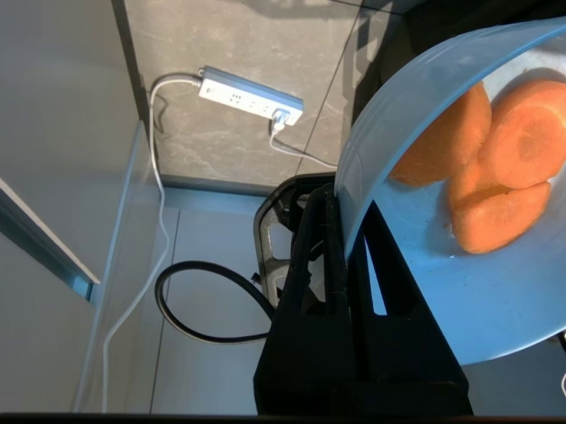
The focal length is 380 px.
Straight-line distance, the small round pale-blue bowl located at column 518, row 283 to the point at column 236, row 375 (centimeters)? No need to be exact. 86 cm
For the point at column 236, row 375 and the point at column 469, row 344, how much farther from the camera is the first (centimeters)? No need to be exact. 76 cm
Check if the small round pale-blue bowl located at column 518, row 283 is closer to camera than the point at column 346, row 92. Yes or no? yes
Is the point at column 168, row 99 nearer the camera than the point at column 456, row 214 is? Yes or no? no
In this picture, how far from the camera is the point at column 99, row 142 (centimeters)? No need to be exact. 52 cm
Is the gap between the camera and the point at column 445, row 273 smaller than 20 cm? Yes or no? yes
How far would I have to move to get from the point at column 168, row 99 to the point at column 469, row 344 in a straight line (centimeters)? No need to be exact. 80 cm
